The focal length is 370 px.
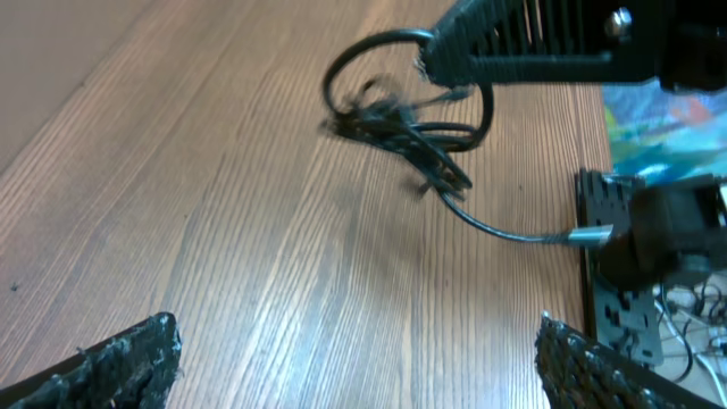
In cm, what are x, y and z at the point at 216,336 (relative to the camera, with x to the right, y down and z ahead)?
(-15.8, 14.0, 39.2)

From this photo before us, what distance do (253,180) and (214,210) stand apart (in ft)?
0.21

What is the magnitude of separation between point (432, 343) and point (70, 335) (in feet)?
1.25

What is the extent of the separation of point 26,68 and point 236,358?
0.46 metres

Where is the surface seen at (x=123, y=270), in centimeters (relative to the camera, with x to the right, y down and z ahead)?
(-27.5, 7.5, 41.8)

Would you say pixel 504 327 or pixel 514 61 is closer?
pixel 514 61

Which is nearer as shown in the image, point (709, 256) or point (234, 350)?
point (709, 256)

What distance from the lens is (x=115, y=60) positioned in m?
0.58

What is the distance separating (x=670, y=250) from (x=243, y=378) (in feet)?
1.36

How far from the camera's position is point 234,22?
642mm

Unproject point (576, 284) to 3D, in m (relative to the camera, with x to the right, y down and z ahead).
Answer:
(0.261, 0.098, 0.451)

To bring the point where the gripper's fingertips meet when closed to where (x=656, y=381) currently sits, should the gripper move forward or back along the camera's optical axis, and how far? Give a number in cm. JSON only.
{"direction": "back", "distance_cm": 3.1}

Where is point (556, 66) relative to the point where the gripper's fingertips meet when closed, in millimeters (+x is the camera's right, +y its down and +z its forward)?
(69, -83, 36)

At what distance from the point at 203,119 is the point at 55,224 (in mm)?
222

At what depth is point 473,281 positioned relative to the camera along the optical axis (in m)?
0.44

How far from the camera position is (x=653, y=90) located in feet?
2.85

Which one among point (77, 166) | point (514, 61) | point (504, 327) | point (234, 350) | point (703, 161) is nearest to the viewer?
point (514, 61)

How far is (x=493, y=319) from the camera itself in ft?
1.39

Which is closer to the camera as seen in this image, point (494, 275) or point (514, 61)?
point (514, 61)

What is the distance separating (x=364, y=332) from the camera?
0.41 m

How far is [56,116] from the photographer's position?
515 mm

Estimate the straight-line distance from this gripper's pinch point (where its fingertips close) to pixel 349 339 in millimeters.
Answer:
326

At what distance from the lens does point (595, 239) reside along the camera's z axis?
458mm

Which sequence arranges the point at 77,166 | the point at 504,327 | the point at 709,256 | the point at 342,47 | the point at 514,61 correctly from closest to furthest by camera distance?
the point at 514,61 < the point at 709,256 < the point at 504,327 < the point at 77,166 < the point at 342,47

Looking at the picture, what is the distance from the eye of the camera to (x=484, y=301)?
432 millimetres

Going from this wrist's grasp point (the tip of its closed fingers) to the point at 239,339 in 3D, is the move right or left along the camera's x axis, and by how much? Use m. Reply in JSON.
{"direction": "left", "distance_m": 0.133}

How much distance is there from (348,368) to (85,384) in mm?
353
